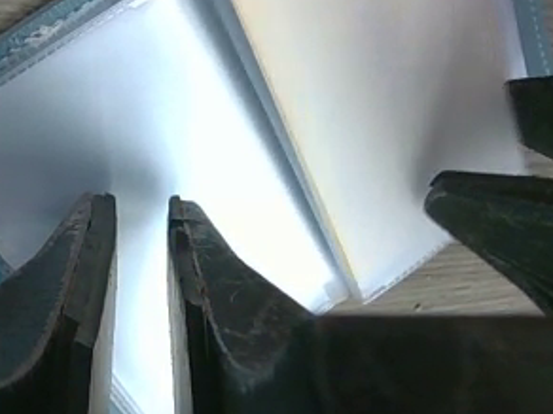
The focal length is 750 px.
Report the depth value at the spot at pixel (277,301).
About 9.3 centimetres.
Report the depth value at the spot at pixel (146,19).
About 13.6 centimetres.
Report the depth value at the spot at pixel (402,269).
About 19.7 centimetres.
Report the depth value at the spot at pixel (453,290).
About 23.3 centimetres.
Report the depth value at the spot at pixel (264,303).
About 9.2 centimetres.
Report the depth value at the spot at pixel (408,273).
About 20.0 centimetres.
